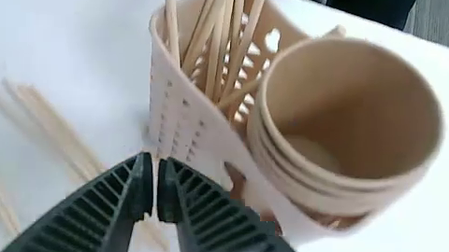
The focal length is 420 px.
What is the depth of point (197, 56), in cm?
25.2
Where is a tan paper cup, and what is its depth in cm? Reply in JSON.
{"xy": [352, 115], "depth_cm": 21.7}
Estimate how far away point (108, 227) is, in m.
0.100
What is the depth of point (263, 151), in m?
0.180
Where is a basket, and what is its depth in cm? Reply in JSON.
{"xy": [190, 130], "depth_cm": 24.0}
